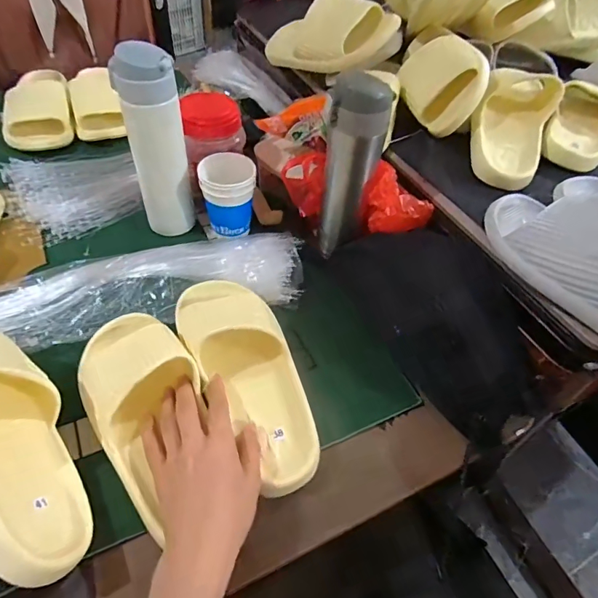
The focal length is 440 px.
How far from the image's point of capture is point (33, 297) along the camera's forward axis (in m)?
0.480

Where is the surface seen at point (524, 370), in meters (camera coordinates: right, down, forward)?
(0.242, 0.077, 0.469)

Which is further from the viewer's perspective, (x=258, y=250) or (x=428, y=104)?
(x=428, y=104)

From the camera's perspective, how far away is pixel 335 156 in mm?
502

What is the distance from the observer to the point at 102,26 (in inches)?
36.06

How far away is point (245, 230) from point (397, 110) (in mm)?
278

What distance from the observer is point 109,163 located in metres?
0.699

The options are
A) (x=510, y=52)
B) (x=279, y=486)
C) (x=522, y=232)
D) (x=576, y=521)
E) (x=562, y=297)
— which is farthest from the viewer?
(x=576, y=521)

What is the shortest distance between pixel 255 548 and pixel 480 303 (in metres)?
0.317

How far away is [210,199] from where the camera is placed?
1.852 feet

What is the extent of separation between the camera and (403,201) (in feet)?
1.708

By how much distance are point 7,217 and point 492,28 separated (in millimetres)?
771

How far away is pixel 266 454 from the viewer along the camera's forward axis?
396 mm

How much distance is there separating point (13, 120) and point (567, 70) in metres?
0.918

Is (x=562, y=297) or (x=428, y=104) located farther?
(x=428, y=104)

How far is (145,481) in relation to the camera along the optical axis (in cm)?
36.5

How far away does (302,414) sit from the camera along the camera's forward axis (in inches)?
16.47

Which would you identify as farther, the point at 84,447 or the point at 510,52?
the point at 510,52

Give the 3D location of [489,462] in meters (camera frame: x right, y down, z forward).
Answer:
(0.195, 0.167, 0.447)

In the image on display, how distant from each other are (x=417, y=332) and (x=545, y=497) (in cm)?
91.4

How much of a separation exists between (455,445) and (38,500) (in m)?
0.364

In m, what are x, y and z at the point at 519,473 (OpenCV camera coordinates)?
(0.553, 0.437, 1.096)

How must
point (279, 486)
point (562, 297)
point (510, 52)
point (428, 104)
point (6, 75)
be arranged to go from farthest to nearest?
point (6, 75)
point (510, 52)
point (428, 104)
point (562, 297)
point (279, 486)
